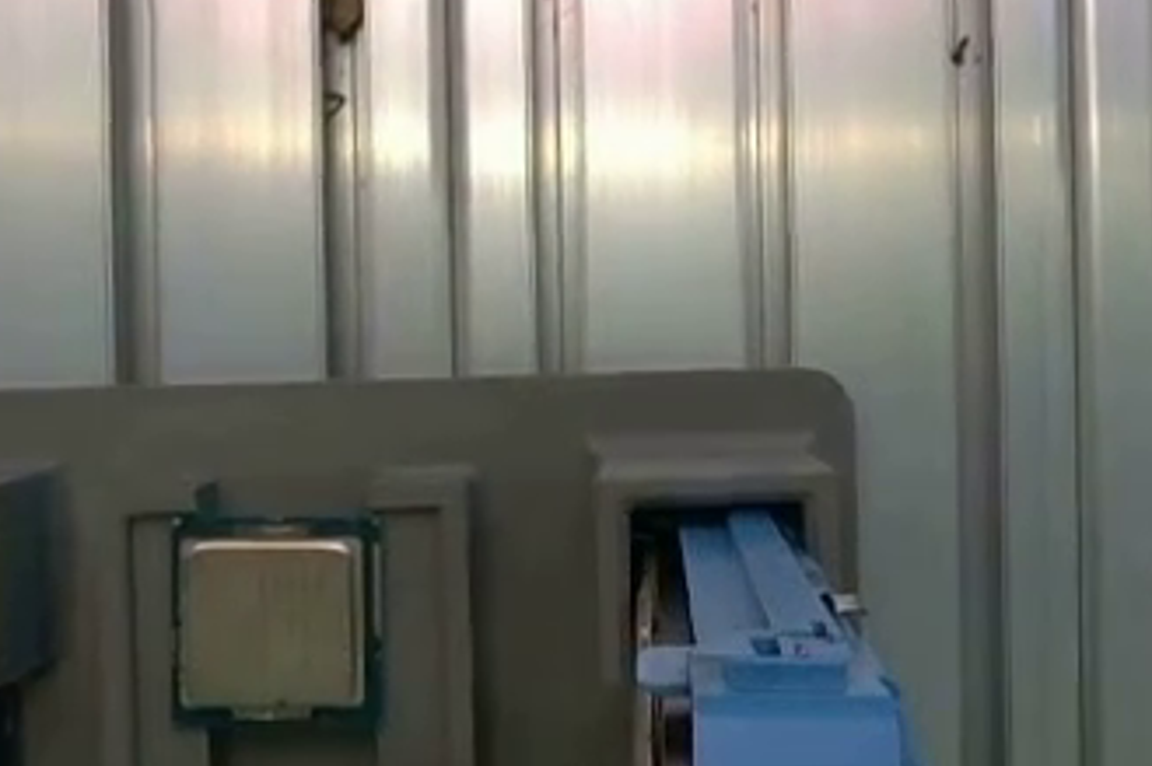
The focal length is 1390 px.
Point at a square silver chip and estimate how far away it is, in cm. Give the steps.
Pixel: (274, 624)
Edge pixels: (273, 529), (273, 718)
Span in pixels = 718 − 529 = 189 px
Real span ≈ 3.3 cm
Distance = focal length × real span ÷ span in pixels = 1390 × 3.3 ÷ 189 = 24.3 cm
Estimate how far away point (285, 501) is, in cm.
25.1
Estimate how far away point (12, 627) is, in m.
0.24
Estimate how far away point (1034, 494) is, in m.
0.27
